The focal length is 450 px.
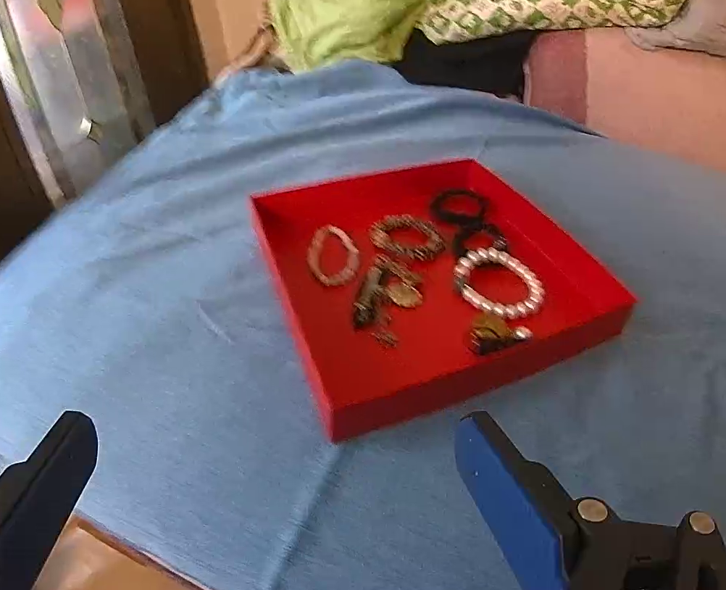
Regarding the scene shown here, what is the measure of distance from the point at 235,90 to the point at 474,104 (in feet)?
1.367

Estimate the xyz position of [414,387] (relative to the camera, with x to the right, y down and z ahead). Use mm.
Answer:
(28, 49, 233)

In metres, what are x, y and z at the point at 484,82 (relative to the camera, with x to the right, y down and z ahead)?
(0.233, -0.376, 0.720)

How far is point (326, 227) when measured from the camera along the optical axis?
0.402m

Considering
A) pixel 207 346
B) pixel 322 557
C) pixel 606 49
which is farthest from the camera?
pixel 606 49

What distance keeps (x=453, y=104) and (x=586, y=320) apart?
0.460 metres

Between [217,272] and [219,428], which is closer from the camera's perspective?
[219,428]

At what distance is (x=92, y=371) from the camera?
28.1 centimetres

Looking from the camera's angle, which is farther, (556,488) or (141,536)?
(141,536)

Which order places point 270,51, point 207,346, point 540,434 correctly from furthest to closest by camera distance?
point 270,51 → point 207,346 → point 540,434

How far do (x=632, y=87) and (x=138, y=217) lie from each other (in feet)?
2.498

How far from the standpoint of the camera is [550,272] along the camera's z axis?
1.173 feet

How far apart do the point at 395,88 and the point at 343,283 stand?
473 mm

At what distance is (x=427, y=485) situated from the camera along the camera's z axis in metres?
0.225

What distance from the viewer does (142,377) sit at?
11.00 inches

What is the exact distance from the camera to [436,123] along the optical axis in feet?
1.937

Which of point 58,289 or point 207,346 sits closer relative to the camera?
point 207,346

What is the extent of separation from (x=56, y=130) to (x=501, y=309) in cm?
92.8

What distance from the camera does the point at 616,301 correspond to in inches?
11.90

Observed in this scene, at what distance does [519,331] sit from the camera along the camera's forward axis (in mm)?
295

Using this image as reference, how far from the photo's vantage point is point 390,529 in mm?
209

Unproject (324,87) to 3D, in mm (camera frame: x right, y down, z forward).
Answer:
(-53, -348, 691)

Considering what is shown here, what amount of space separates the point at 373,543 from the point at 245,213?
336 mm
